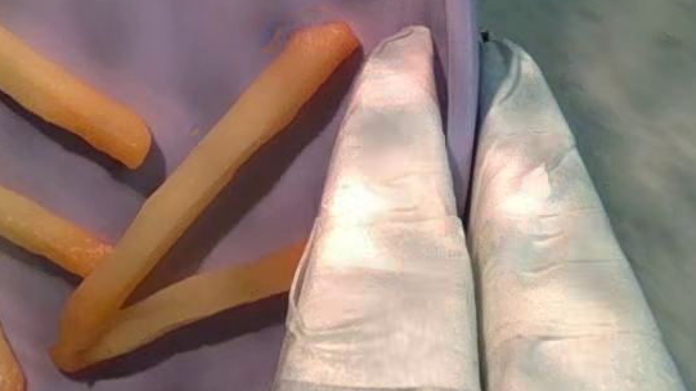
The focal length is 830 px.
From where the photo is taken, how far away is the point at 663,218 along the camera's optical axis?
0.188 meters

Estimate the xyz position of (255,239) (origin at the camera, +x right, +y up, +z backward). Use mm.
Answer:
(-18, -8, -163)

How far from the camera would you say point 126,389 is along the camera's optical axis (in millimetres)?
181

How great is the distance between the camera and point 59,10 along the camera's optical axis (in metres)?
0.168

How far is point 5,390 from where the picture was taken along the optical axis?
0.187 metres

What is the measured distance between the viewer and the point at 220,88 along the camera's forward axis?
0.521ft

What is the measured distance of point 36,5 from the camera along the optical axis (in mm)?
169

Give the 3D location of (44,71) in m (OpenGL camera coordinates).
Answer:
(-0.062, 0.025, -0.168)

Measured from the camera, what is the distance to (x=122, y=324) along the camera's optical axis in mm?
174

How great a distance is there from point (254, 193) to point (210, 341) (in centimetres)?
3.4

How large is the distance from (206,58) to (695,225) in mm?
114

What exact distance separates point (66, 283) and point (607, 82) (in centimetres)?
12.8

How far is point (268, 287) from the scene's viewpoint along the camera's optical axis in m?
0.158

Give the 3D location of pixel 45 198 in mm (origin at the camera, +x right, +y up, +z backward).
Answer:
(-66, 0, -183)

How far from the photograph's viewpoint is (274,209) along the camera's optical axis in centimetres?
15.9
